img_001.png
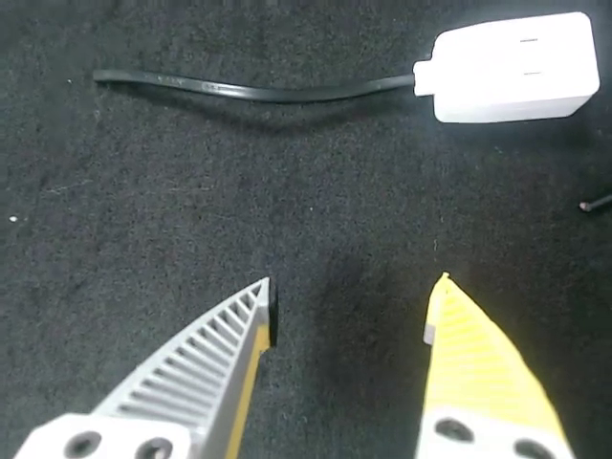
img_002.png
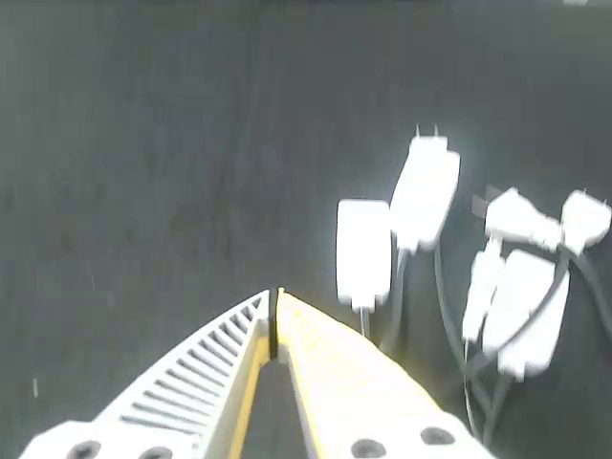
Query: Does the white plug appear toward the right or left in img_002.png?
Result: Right
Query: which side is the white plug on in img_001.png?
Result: Right
